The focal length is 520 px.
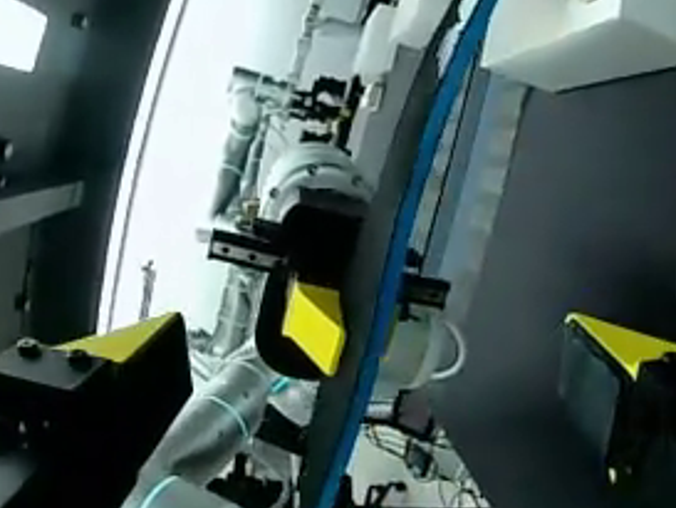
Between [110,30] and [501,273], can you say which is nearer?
[501,273]

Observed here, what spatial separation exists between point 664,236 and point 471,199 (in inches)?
23.76

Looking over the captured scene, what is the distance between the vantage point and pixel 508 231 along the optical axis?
0.893 m

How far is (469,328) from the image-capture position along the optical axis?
97.4 centimetres

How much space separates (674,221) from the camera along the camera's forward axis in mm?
486

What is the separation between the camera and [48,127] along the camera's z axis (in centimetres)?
419.3

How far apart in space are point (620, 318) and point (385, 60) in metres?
2.140

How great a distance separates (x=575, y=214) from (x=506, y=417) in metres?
0.335

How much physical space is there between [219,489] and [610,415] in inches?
199.62

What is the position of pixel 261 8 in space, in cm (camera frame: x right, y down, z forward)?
(-74.4, -222.5, 437.8)

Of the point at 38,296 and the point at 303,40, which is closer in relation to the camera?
the point at 303,40

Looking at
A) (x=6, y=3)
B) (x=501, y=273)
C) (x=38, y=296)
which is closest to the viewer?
(x=501, y=273)

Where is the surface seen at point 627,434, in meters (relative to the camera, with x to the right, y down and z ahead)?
(0.050, 0.036, 0.080)

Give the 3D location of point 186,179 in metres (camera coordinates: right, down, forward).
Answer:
(-1.417, -0.651, 4.700)

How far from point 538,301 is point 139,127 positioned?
447.4cm

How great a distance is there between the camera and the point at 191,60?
447.9cm

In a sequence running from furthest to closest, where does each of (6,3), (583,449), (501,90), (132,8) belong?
(132,8) > (6,3) > (501,90) > (583,449)

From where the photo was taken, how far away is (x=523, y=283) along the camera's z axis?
2.640 feet

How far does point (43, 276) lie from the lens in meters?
4.785

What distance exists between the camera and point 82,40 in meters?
4.262

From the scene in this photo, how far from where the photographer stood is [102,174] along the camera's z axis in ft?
15.189

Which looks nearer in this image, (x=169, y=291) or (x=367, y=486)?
(x=367, y=486)

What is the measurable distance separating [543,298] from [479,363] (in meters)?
0.212
